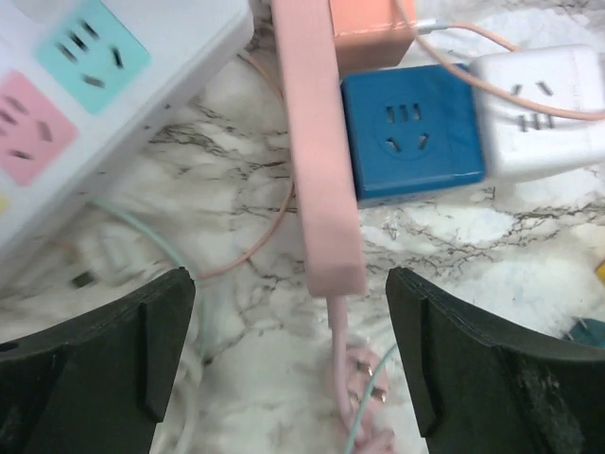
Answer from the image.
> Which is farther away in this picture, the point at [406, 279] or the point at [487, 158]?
point at [487, 158]
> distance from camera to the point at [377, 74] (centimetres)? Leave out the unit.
17.1
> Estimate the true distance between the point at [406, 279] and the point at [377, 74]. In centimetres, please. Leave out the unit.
9.9
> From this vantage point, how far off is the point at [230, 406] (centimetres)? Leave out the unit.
22.0
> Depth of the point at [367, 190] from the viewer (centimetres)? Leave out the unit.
16.9
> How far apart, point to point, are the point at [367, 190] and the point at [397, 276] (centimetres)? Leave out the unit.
4.8
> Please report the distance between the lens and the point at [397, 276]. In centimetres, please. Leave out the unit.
13.7
